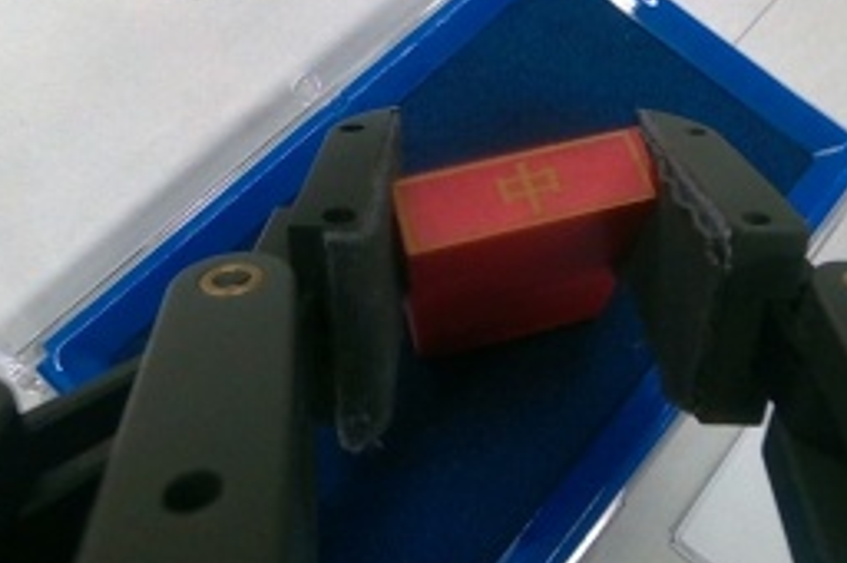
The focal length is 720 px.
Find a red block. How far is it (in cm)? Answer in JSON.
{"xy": [517, 220], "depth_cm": 9.3}
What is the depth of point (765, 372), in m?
0.08
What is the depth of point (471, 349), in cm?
12.2
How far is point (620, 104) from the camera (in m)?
0.14
